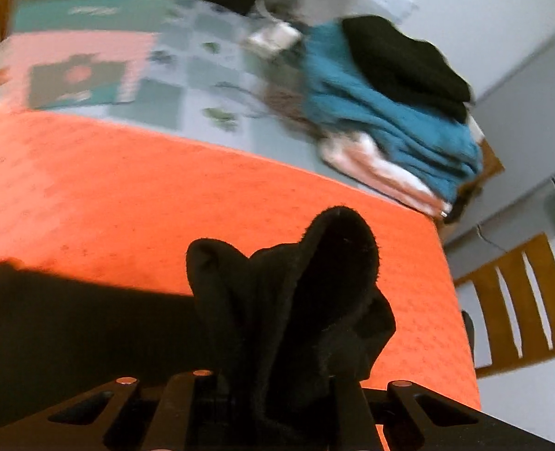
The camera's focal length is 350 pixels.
Can the camera see the orange mat right now? (Y/N) Y
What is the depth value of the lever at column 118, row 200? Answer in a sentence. I can't find the lever in this picture.
What's the distance to pixel column 202, row 25 from the camera position? Answer in a sentence. I'd say 23.9 in.
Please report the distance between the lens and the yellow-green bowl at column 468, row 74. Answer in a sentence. This image doesn't seem to have a yellow-green bowl in it.
